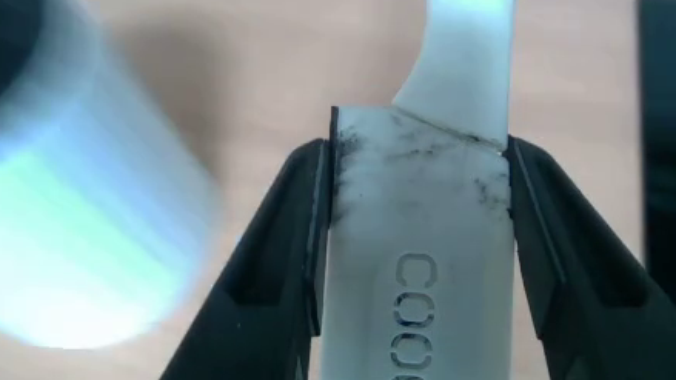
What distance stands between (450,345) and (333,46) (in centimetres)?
46.0

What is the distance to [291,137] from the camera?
0.48 meters

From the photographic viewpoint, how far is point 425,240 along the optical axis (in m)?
0.12

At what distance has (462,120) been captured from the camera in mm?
126

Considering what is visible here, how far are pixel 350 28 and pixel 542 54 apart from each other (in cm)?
20.6

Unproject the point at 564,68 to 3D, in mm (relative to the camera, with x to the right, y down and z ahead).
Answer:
(228, -123, 485)

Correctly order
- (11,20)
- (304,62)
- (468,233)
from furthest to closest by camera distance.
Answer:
(304,62) → (11,20) → (468,233)

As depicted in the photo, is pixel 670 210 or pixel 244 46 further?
pixel 244 46

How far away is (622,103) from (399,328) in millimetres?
441

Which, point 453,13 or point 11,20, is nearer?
point 453,13

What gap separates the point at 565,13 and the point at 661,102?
0.14 meters

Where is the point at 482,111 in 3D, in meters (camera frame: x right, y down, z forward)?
(0.037, -0.020, 0.127)

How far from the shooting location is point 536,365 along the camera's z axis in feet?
1.10

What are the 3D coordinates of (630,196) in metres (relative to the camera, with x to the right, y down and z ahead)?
(0.247, 0.006, 0.406)

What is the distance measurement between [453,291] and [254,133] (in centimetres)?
39.7

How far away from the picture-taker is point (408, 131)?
0.13 metres

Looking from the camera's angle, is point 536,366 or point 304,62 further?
point 304,62

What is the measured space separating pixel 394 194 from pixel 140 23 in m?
0.56

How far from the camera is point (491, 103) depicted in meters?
0.13

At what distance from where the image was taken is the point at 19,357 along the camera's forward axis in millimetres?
393

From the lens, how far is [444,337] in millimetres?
115

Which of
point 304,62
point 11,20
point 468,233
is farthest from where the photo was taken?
point 304,62

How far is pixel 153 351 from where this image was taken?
37.4 centimetres
